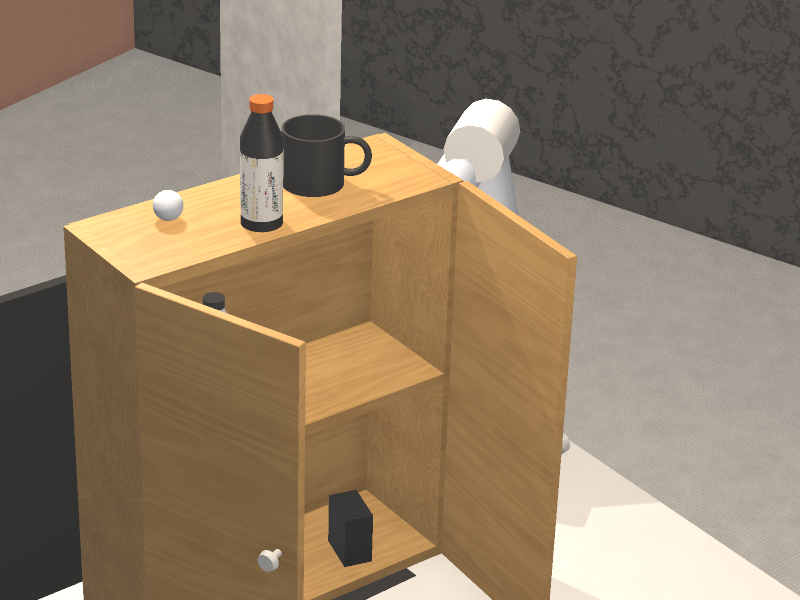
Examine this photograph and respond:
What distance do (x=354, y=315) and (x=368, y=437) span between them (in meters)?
0.225

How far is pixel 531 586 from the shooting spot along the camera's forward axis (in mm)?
3032

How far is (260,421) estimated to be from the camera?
8.619 ft

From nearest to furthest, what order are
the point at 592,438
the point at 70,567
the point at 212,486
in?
the point at 212,486 → the point at 70,567 → the point at 592,438

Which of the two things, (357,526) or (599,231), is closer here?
(357,526)

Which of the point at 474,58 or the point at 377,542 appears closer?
the point at 377,542

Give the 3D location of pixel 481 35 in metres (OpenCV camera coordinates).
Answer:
(0.230, -0.747, 6.113)

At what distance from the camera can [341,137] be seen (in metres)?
2.856

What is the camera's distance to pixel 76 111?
6.517 metres

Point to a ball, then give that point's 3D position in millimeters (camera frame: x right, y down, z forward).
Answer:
(168, 205), at (-297, -121, 2778)

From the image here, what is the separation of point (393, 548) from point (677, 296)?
256.6 cm

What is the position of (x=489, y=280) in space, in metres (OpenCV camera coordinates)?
(0.121, -0.026, 2.921)

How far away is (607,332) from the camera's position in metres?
5.470

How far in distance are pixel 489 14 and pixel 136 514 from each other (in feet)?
11.320

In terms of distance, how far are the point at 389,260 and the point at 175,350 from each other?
53.0 cm

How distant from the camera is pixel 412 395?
3.049 meters

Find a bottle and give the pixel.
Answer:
(261, 168)

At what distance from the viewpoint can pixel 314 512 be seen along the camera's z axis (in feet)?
10.780

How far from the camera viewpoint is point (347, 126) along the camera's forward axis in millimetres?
6482
